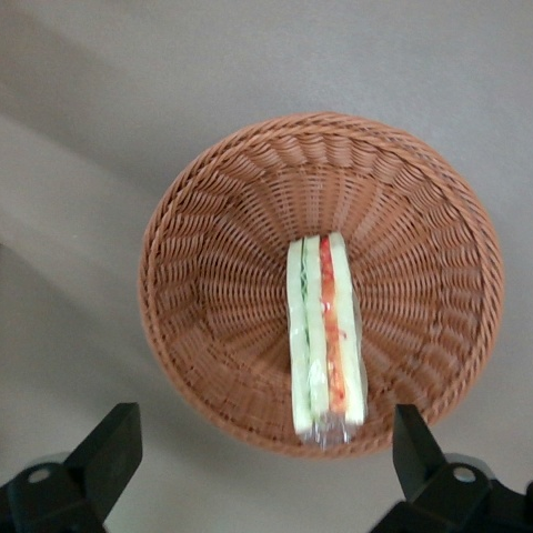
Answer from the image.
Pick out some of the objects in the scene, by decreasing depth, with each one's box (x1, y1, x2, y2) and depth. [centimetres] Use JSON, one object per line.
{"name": "brown wicker basket", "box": [139, 112, 503, 457], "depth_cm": 37.2}
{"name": "wrapped sandwich", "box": [286, 233, 366, 447], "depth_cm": 29.9}

